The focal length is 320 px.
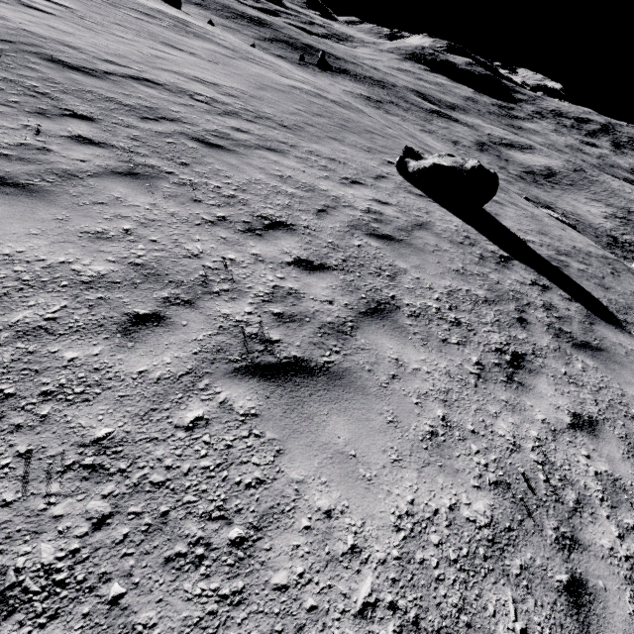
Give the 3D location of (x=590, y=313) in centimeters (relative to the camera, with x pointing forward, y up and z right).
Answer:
(704, 8, 608)

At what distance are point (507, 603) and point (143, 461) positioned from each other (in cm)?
266

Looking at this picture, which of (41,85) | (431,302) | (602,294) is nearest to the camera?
(431,302)

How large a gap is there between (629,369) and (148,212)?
8253 mm

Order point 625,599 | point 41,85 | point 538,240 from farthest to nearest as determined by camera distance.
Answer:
point 538,240 > point 41,85 > point 625,599

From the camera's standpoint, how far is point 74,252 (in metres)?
3.20

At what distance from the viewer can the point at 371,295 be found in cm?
451

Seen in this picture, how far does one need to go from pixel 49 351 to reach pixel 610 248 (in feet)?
234

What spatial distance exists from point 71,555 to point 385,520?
192 cm

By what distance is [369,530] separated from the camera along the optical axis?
2.23 meters

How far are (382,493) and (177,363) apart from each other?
1.97m

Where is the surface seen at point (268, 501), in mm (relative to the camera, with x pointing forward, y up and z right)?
(2146, -1251, -325)

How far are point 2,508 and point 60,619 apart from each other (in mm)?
654

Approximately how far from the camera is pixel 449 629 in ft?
6.45

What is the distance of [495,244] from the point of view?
8281 millimetres

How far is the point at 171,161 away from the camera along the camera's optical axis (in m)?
5.48

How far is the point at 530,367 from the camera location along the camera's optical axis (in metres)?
4.57

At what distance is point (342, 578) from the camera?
77.7 inches

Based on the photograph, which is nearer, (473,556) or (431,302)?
(473,556)

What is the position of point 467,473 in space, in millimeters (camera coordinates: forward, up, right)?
(2855, -1405, 1352)

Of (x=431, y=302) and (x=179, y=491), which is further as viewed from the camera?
(x=431, y=302)

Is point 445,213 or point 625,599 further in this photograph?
point 445,213

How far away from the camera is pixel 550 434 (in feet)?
11.9
